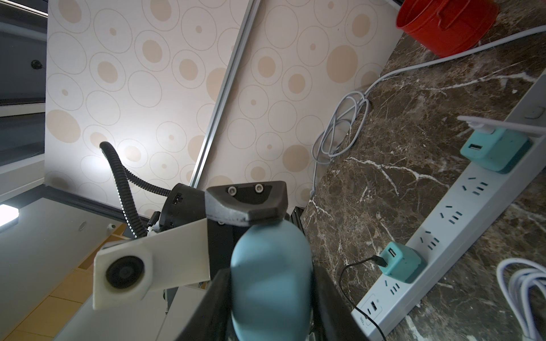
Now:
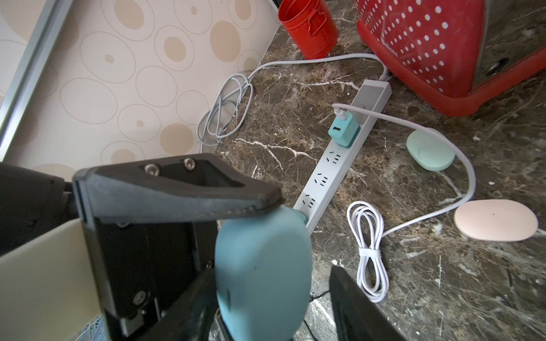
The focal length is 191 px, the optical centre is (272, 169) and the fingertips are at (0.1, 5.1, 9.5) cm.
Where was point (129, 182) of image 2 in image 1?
[213, 196]
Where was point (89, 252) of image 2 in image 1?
[207, 237]
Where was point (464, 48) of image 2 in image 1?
out of view
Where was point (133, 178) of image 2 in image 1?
[214, 193]
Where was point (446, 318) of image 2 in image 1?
out of view
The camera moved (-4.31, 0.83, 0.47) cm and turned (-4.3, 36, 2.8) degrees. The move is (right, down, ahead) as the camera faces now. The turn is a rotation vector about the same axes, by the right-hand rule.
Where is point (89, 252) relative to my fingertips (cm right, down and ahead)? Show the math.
In image 1: (207, 237)
Lens distortion: small
Without the rotation = (207, 237) rotated by (4.3, -36, -2.8) degrees = (16, 266)
Disparity in x = 16 - 89 = -73 px
Pixels from centre = 16 - 272 = -256 px
Depth = (focal length * move right - pixels from centre * move ahead) / disparity = (191 * (-4.31) - (-256) * 0.47) / (-73) = (-823.21 - (-120.32)) / (-73) = -702.89 / (-73) = 9.6 cm
Right of the camera ≈ -9.2 cm
Down from the camera ≈ 3.9 cm
From the fingertips = (right, down, depth) - fingertips = (-9.2, 3.9, 9.6) - (0.1, 5.1, 9.5) = (-9.3, -1.2, 0.1) cm
Would closing now pinch that exact spot? no
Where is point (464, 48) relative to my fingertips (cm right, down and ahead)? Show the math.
In image 1: out of view, so can't triangulate
Depth by eye ≈ 18.7 cm
Right of the camera ≈ 18.9 cm
Down from the camera ≈ -11.1 cm
From the fingertips = (right, down, depth) - fingertips = (18.9, -11.1, 18.7) - (0.1, 5.1, 9.5) = (18.8, -16.2, 9.2) cm
Would closing now pinch that exact spot? no
